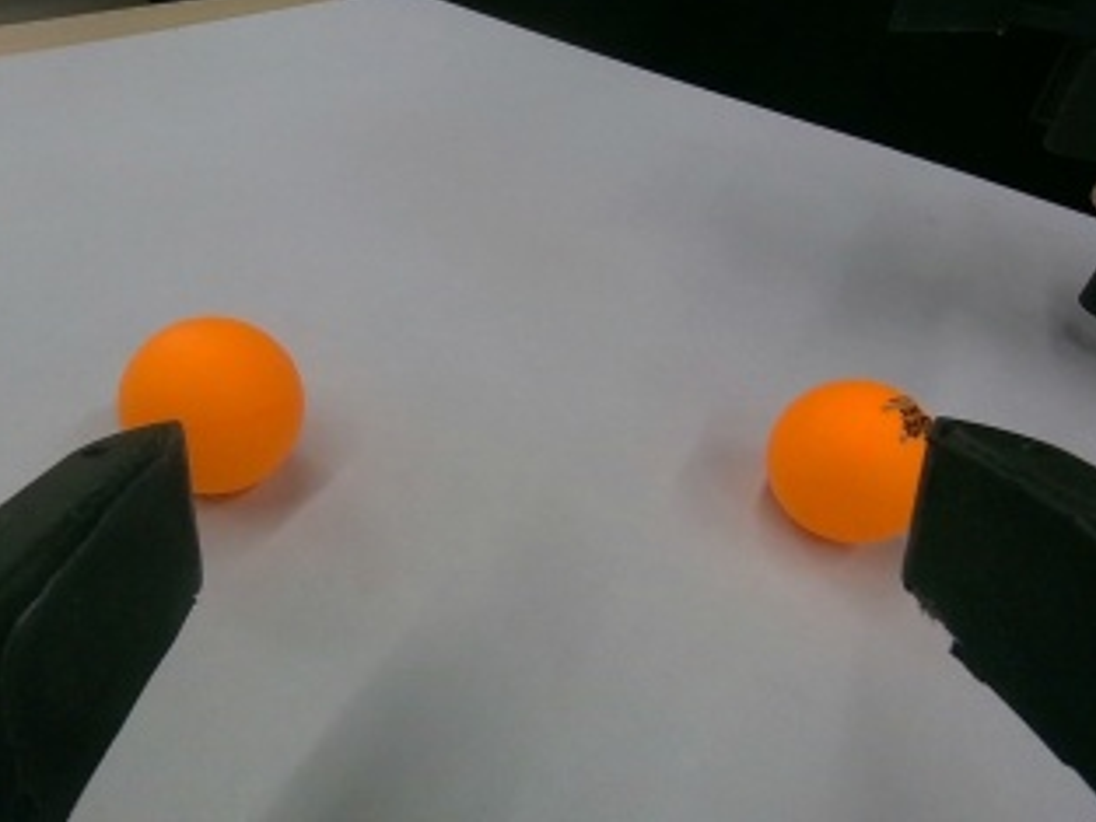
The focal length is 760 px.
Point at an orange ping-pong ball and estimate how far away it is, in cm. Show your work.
Location: (845, 445)
Edges: (827, 540), (861, 379)
Size in the image = sqrt((861 - 827)**2 + (540 - 379)**2) = 165 px
Physical size ~ 3.9 cm
Distance from the camera = focal length * physical size / size in the image = 760 * 3.9 / 165 = 18.0 cm
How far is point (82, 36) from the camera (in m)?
0.44
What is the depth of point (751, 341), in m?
0.27
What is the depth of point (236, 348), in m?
0.16
